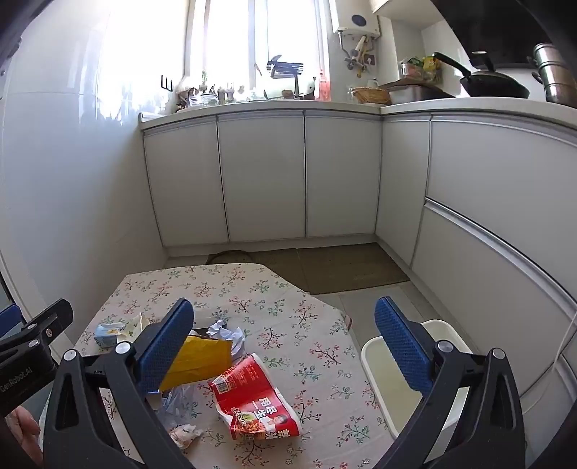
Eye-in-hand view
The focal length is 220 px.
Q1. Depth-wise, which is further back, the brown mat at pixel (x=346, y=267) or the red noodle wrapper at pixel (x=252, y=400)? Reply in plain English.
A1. The brown mat is the more distant one.

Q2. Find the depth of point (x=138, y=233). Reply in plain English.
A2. It's roughly 87.9 centimetres from the lens.

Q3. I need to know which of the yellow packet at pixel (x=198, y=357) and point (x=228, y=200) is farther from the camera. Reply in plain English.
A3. It's point (x=228, y=200).

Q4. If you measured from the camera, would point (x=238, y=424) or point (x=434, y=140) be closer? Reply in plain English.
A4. Point (x=238, y=424) is nearer.

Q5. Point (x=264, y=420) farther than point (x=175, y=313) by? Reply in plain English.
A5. Roughly 11.9 centimetres farther from the camera.

